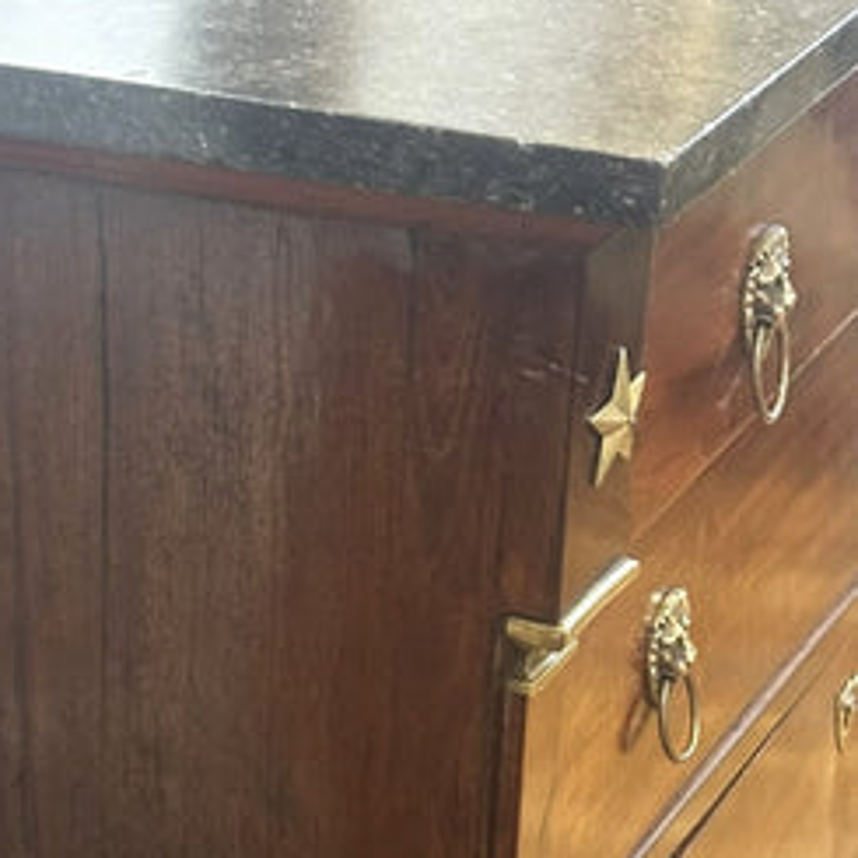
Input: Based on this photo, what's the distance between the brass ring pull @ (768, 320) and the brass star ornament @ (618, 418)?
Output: around 0.19 meters
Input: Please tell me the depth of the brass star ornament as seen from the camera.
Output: around 1.89 meters
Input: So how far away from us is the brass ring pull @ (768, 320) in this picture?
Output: around 2.05 meters
